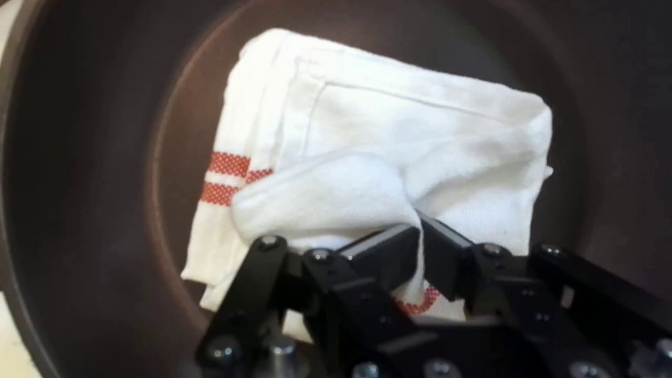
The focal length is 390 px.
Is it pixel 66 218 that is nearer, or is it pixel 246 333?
pixel 246 333

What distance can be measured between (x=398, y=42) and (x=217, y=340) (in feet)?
0.544

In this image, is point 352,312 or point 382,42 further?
point 382,42

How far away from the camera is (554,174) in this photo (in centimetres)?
20.4

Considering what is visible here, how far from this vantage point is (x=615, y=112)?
0.192 meters

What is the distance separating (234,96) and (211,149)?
36mm

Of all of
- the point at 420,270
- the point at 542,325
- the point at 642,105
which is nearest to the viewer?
the point at 542,325

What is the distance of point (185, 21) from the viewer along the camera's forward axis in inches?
7.40

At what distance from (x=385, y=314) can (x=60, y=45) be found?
0.165m

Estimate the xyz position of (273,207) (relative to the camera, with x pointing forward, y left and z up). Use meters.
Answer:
(0.153, 0.025, -0.007)

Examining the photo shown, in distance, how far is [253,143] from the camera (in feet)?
0.577

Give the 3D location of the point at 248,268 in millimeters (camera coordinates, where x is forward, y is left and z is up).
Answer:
(114, 27, -23)

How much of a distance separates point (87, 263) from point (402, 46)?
185 mm

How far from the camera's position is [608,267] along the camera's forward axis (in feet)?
0.655

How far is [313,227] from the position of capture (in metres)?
0.151

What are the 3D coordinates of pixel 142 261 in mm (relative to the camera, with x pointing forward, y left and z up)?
(200, 101, -37)

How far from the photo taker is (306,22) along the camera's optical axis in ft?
0.638

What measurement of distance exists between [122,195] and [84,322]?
61 mm

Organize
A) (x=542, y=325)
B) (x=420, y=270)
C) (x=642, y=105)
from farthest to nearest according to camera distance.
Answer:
(x=642, y=105), (x=420, y=270), (x=542, y=325)

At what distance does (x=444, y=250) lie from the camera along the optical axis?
13.4cm

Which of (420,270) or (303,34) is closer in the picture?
(420,270)

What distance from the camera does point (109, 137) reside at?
18.7 centimetres

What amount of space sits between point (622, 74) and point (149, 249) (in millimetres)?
251
